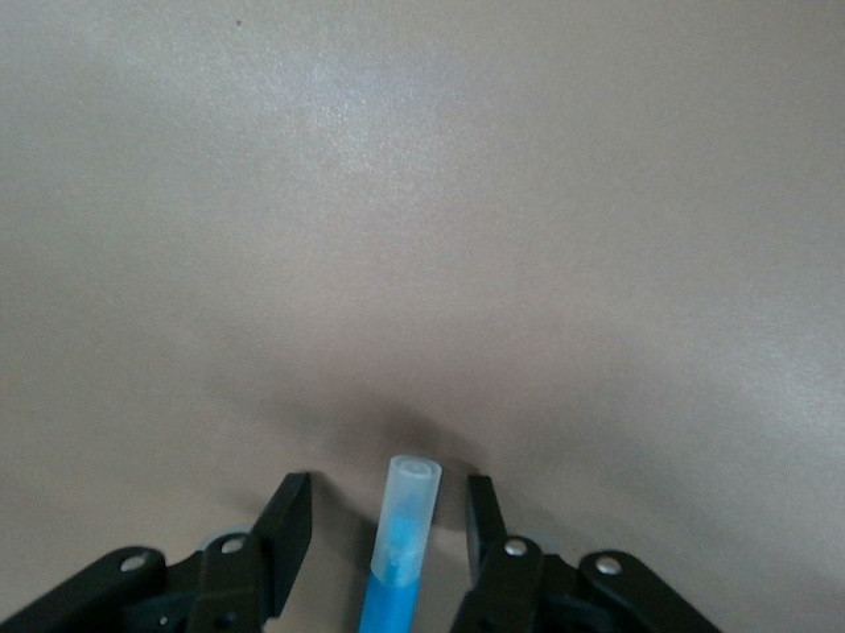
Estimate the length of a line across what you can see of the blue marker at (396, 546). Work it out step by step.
True size ~ 1.5 cm
Edges: (375, 542), (426, 552)
Apparent size = sqrt((426 - 375)**2 + (552 - 542)**2) = 52 px
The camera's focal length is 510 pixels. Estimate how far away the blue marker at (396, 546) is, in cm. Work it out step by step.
Distance from the camera = focal length * true size / apparent size = 510 * 1.5 / 52 = 14.7 cm
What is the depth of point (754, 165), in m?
0.144
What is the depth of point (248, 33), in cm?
14.9
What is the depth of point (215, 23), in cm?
14.9
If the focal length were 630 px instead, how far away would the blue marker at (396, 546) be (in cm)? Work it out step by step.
Distance from the camera = focal length * true size / apparent size = 630 * 1.5 / 52 = 18.2 cm
